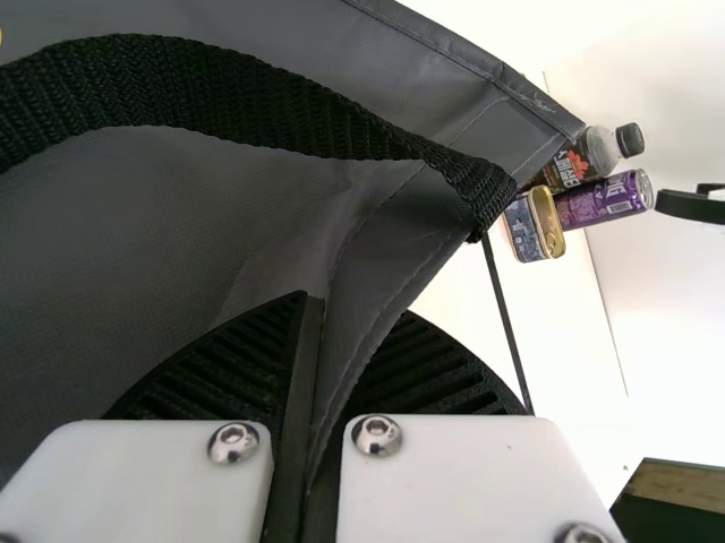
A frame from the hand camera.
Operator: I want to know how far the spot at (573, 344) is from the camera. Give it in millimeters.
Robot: roughly 643 millimeters
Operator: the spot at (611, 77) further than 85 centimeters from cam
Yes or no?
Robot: no
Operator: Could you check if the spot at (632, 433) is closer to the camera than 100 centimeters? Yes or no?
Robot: yes
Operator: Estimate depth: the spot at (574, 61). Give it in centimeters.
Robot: roughly 71.0 centimeters
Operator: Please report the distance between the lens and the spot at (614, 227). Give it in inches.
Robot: roughly 27.7 inches
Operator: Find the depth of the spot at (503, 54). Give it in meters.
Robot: roughly 0.645 meters
